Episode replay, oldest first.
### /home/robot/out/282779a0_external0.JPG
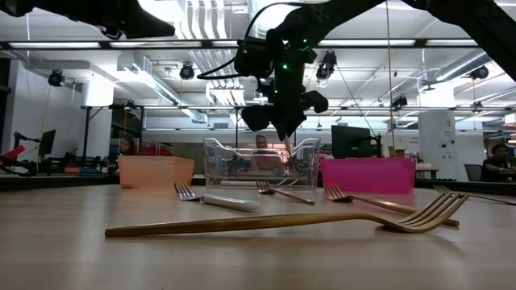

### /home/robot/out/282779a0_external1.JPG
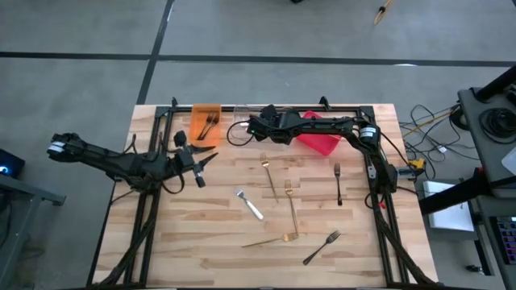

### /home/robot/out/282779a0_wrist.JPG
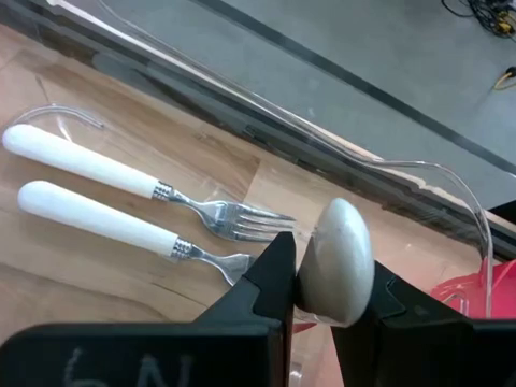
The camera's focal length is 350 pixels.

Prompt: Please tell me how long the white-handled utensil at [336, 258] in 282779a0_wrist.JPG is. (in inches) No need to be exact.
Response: 1 inch

